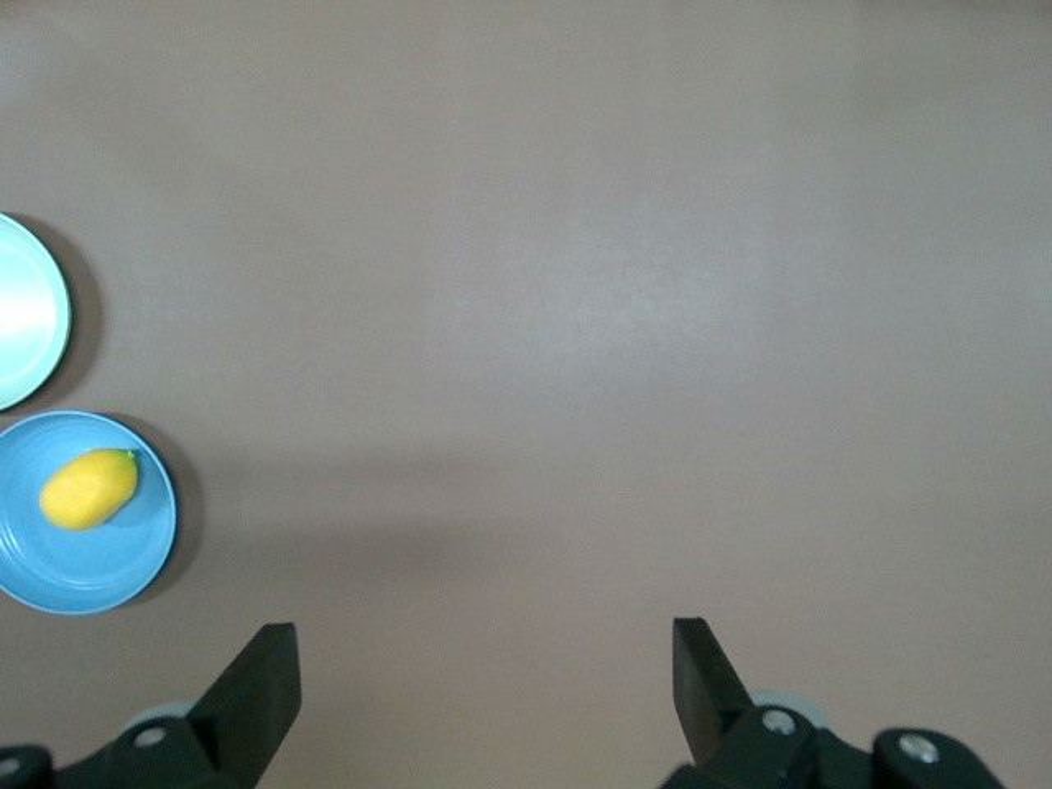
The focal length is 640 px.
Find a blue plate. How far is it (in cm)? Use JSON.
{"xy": [59, 571], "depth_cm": 63.5}
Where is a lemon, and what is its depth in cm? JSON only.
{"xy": [92, 485], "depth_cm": 56.3}
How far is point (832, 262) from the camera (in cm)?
62.9
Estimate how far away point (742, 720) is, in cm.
11.0
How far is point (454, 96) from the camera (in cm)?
61.4
